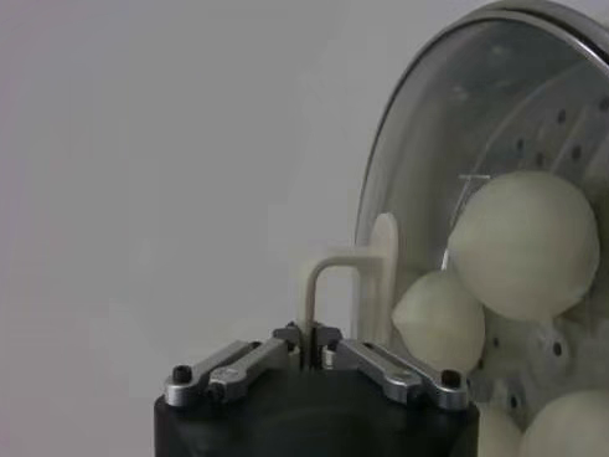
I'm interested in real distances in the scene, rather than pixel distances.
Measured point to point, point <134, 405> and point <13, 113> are 39 centimeters apart.
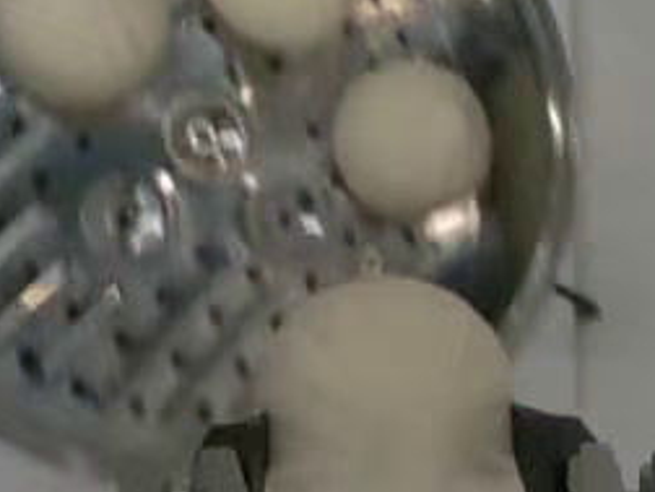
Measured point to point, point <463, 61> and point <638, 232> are 26 centimeters apart.
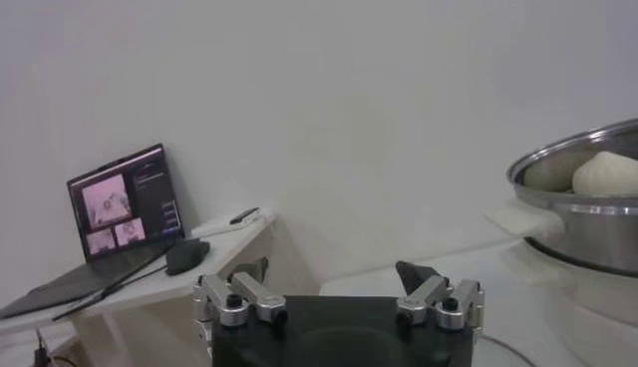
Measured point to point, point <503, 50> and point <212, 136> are 67 centimeters apart.
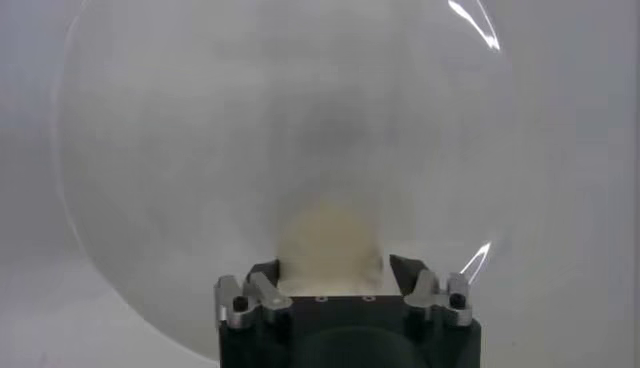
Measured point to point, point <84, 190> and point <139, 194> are 3 centimeters apart.
